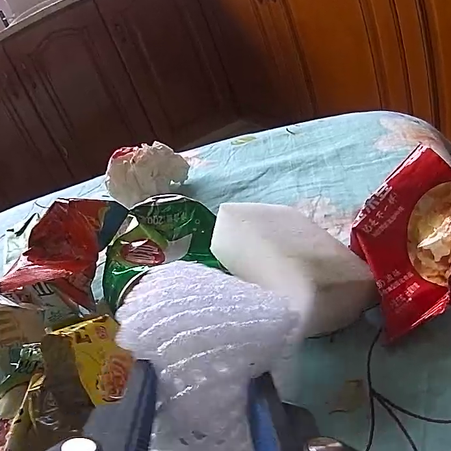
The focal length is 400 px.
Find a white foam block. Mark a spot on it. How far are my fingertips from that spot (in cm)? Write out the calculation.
Where the fingertips would meet: pixel (199, 377), depth ≈ 12.9 cm
White foam block: pixel (286, 251), depth ≈ 16.2 cm
Forward = object depth - fingertip depth = 16.2 - 12.9 = 3.3 cm
Right of the fingertips ≈ 3.6 cm
Down from the fingertips ≈ -4.3 cm
Straight-line distance = sqrt(forward^2 + right^2 + down^2) = sqrt(3.3^2 + 3.6^2 + (-4.3)^2) = 6.5 cm
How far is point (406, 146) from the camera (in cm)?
26.4
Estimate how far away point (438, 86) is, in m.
0.596
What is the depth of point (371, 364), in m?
0.158
